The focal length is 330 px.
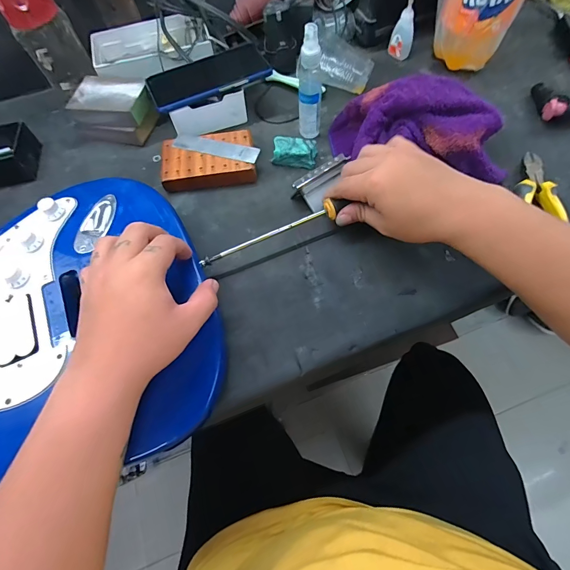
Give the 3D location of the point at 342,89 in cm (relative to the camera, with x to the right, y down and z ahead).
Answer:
(8.8, -29.9, 50.7)

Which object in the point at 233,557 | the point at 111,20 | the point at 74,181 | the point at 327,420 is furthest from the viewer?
the point at 327,420

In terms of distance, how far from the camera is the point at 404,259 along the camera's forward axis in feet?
1.256

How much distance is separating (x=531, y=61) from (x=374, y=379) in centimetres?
81.0

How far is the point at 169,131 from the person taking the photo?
50.1 centimetres

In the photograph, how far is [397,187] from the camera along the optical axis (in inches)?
12.49

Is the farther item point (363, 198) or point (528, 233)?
point (363, 198)

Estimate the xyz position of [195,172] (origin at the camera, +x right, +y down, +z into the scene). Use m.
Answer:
(-0.117, -0.145, 0.429)

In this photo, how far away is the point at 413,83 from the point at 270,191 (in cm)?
21.8

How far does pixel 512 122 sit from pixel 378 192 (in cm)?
30.2

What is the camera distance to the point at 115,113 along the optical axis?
451 mm

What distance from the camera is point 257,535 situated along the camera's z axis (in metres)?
0.444

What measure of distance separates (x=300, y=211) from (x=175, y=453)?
2.984 ft

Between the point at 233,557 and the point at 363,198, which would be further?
the point at 233,557

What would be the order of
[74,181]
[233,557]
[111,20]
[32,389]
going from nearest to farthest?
[32,389] → [233,557] → [74,181] → [111,20]

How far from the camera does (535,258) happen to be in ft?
0.902

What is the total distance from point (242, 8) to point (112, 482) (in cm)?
65.7

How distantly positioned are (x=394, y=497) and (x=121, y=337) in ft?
1.585

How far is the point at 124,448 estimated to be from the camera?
257mm

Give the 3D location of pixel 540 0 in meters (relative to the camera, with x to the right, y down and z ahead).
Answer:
(0.439, -0.489, 0.571)

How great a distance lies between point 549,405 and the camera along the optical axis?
3.061ft

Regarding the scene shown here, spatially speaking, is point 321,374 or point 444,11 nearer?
point 444,11

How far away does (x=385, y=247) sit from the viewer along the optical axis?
392 mm
